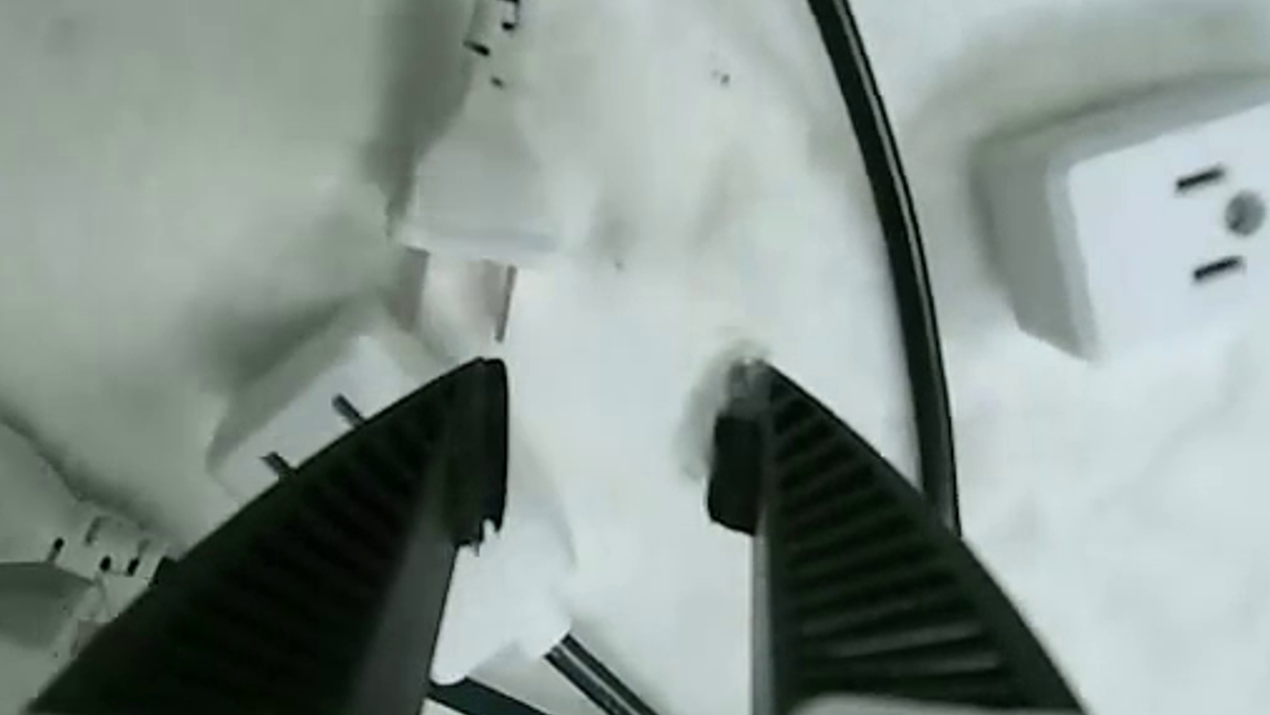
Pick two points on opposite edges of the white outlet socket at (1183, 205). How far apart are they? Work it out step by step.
Real size ≈ 3.5 cm
Opposite edges: (1158, 86), (1210, 327)
Apparent size = √((1210 - 1158)² + (327 - 86)²) = 247 px
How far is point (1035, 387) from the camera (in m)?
0.17
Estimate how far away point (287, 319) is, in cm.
16.4
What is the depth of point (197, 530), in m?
0.17
